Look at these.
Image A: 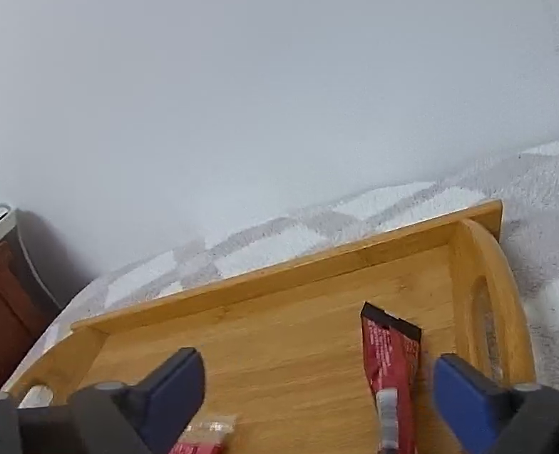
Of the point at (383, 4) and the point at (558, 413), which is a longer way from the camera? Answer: the point at (383, 4)
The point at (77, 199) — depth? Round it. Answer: 67 cm
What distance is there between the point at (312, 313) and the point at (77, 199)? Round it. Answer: 45 cm
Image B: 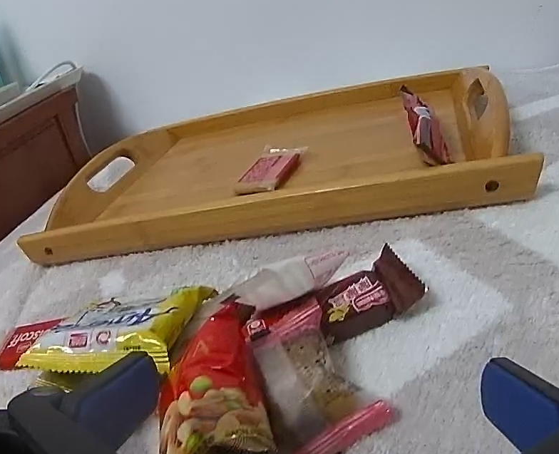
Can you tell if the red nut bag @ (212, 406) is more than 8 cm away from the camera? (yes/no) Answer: yes
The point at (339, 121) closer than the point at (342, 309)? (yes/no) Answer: no
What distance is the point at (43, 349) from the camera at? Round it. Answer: 22 cm
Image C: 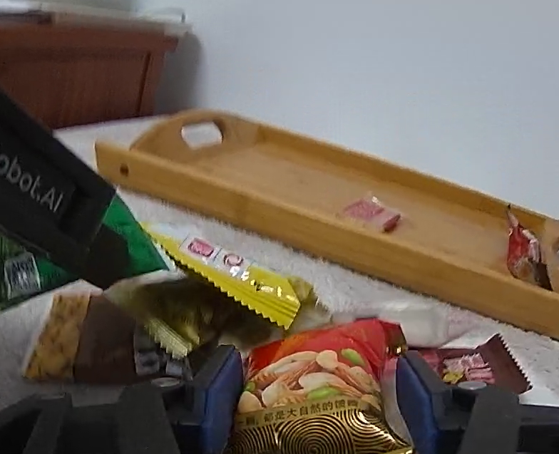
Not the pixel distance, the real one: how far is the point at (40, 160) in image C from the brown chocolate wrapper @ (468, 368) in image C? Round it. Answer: 20 cm
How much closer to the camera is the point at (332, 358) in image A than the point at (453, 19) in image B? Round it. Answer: 35 cm
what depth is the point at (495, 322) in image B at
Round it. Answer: 22 cm
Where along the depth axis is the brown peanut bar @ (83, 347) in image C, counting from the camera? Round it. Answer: 20 cm
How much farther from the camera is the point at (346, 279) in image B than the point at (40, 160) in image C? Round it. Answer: 16 cm
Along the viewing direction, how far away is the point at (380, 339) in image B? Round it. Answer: 23 cm
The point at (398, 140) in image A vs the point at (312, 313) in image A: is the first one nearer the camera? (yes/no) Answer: no
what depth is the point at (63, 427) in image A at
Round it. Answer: 9 cm
